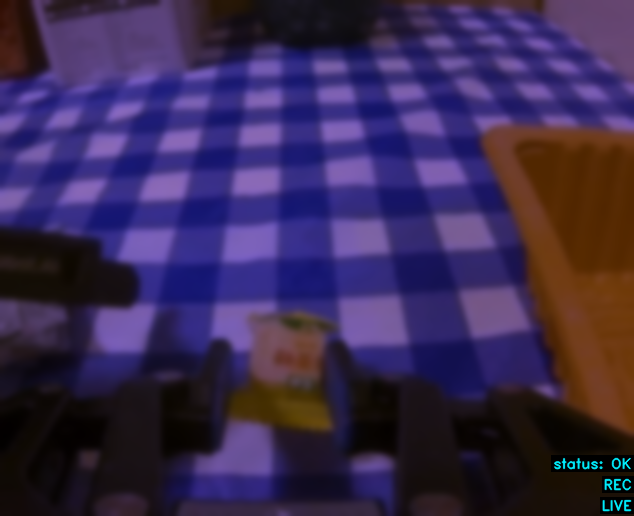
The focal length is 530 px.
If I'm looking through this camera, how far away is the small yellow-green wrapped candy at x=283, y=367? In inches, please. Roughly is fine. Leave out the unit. 6
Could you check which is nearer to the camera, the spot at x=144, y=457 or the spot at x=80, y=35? spot at x=144, y=457
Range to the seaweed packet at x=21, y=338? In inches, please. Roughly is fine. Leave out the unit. 8
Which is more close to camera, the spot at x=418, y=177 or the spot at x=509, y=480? spot at x=509, y=480
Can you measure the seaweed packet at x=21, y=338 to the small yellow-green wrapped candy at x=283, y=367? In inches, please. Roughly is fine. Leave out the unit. 5
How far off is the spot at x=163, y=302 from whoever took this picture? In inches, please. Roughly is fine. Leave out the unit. 10
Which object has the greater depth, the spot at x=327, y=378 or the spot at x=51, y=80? spot at x=51, y=80
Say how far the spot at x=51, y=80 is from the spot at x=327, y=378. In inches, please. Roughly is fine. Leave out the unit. 19
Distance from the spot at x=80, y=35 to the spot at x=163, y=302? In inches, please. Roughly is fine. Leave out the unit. 12
